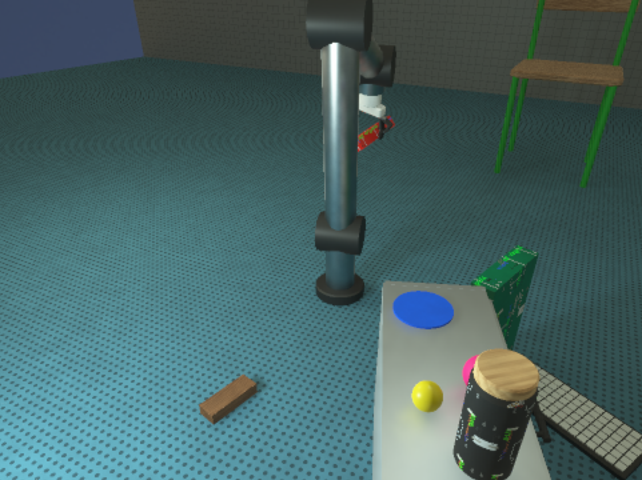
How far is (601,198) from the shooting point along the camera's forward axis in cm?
195.9

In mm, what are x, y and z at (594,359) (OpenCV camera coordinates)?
(666, 291, 1092)

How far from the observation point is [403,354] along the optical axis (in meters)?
0.682

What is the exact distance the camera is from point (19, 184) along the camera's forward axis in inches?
82.50

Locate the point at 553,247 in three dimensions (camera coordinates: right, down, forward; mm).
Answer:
(805, 27, 1582)

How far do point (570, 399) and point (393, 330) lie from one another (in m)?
0.519

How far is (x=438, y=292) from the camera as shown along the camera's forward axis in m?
0.822

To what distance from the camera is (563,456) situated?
857 millimetres

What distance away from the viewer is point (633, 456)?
0.835m

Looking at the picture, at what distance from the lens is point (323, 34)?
0.960 meters

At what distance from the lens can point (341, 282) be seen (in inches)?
50.70

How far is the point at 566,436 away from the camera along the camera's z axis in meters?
0.884

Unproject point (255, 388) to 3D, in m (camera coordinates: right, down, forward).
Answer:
(-0.142, 0.326, 1.006)

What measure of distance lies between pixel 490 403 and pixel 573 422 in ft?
2.037

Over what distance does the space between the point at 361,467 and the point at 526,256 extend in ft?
1.789
